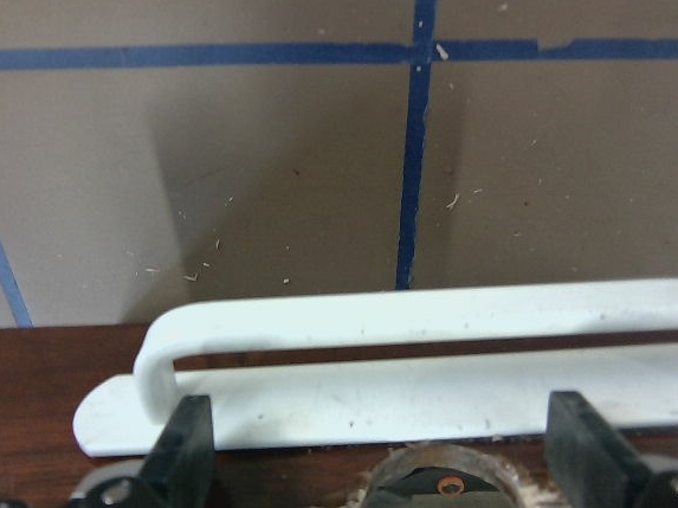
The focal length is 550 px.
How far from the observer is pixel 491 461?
168 millimetres

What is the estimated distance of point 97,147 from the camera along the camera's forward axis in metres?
0.287

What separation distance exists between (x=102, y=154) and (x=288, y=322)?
18.3cm

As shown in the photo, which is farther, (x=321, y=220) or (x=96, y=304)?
(x=96, y=304)

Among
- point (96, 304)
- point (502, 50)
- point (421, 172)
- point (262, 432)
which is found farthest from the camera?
point (96, 304)

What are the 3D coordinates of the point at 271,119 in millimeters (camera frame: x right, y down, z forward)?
(-34, -68, 280)

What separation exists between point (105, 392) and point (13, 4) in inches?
7.14

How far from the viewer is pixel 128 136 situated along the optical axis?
28.4cm

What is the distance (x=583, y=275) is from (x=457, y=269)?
0.077 metres

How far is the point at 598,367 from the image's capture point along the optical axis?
0.637 feet

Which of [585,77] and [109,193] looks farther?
[109,193]

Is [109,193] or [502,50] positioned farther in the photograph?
[109,193]

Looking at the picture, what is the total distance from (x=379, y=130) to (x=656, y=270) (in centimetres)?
19.0

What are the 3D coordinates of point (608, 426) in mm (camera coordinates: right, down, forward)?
(58, 37, 118)

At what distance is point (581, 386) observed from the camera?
0.188 metres

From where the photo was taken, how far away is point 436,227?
0.314 meters

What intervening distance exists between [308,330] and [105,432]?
0.086 meters

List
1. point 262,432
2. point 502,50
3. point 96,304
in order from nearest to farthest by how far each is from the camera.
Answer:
point 262,432 → point 502,50 → point 96,304

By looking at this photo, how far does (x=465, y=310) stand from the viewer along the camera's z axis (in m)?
0.164

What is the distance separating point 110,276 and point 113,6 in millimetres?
151

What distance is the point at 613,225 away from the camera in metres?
0.315

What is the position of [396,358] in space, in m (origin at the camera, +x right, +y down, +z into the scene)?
(0.022, 0.040, 0.211)

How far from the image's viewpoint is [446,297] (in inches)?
6.64
